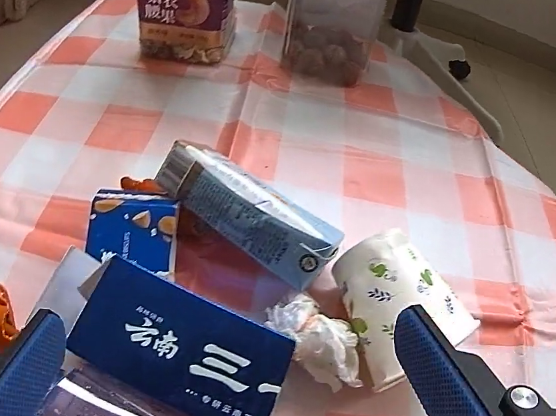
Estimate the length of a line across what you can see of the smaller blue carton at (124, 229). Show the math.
Actual size ~ 5.5 cm
Edge pixels: (88, 226), (174, 235)
Apparent size = sqrt((174 - 88)**2 + (235 - 226)**2) = 86 px
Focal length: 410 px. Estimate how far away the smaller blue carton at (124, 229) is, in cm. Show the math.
Distance = focal length * actual size / apparent size = 410 * 5.5 / 86 = 26.2 cm
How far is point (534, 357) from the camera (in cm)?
23.1
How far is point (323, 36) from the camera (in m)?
0.385
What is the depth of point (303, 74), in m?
0.414
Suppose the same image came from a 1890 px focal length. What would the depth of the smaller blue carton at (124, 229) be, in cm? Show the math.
Distance = focal length * actual size / apparent size = 1890 * 5.5 / 86 = 120.9 cm
